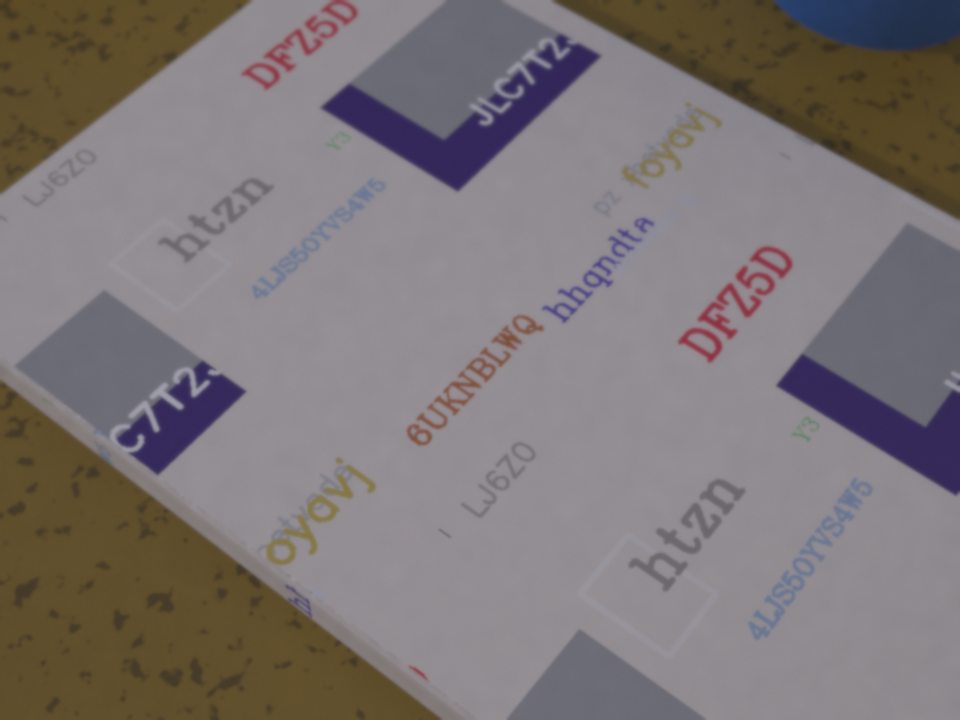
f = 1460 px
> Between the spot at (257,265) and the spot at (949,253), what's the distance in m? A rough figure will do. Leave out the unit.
0.15
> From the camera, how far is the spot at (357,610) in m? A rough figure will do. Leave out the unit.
0.27
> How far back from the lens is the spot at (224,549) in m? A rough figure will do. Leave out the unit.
0.28
